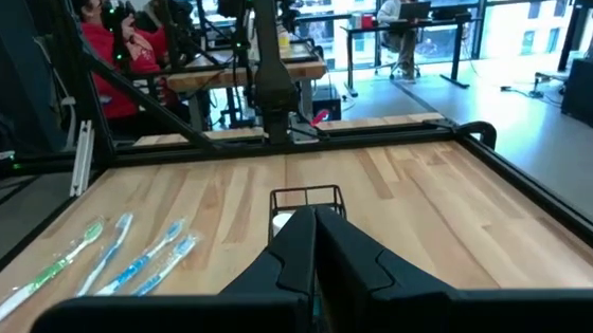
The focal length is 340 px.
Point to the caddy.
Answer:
(308, 201)

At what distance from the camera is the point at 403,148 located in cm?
68.6

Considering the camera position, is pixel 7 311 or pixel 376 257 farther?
pixel 7 311

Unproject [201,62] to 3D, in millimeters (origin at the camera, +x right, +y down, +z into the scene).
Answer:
(-506, -554, 1825)

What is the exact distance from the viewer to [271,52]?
637 millimetres

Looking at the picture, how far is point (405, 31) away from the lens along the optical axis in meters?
3.659

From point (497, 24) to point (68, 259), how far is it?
196.30 inches

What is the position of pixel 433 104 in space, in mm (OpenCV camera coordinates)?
(1311, -600, 3341)

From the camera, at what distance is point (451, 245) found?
0.424 meters

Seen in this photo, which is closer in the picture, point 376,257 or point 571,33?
point 376,257

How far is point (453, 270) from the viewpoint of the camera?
1.272ft

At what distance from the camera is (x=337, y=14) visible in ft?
13.297

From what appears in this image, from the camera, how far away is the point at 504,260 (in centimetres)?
39.5

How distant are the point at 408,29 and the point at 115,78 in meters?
3.583

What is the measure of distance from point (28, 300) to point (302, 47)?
5.777 feet

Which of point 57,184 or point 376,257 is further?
point 57,184

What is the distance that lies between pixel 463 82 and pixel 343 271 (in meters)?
4.321

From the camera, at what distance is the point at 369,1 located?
162.24 inches
